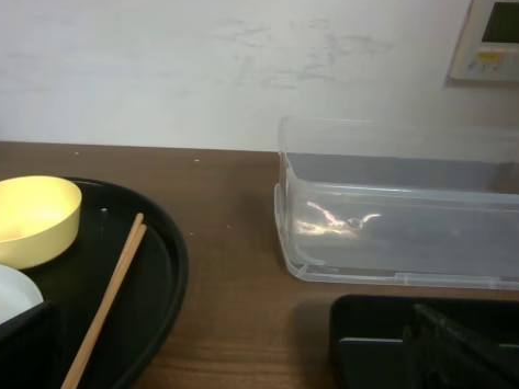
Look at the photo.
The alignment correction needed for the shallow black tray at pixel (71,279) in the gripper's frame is 6.0 inches to the left and 5.7 inches down.
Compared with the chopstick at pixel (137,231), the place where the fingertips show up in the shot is lower.
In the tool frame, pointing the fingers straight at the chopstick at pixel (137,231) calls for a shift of 4.1 inches to the left and 5.1 inches down.
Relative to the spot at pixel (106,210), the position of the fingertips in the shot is lower.
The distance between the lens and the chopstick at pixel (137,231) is 15.1 inches.
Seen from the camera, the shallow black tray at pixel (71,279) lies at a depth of 13.1 inches.
